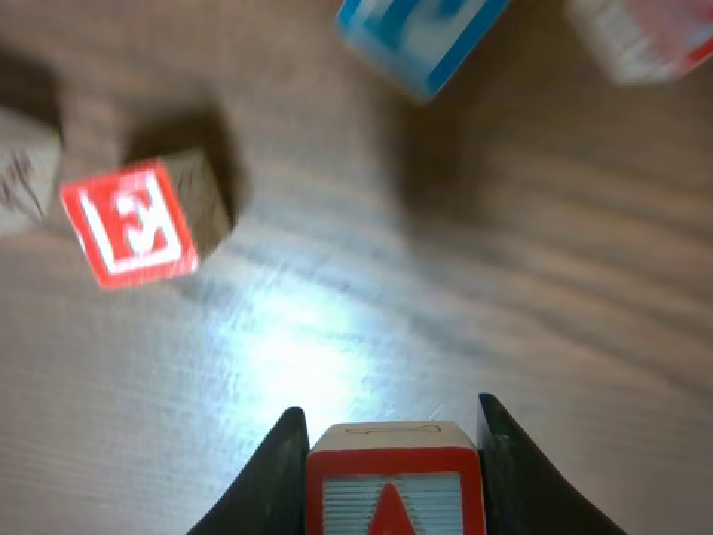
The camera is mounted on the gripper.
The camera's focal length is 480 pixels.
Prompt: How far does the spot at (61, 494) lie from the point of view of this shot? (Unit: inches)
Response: About 8.0 inches.

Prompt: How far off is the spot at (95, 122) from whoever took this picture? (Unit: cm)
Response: The spot at (95, 122) sits about 15.2 centimeters away.

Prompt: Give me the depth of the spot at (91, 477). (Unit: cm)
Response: Around 19.8 centimeters.

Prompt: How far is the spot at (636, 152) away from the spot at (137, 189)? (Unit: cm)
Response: Roughly 14.4 centimeters in a straight line.

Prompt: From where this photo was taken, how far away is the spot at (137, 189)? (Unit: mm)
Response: About 126 millimeters from the camera.

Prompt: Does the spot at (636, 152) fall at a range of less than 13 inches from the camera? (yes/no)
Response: Yes.

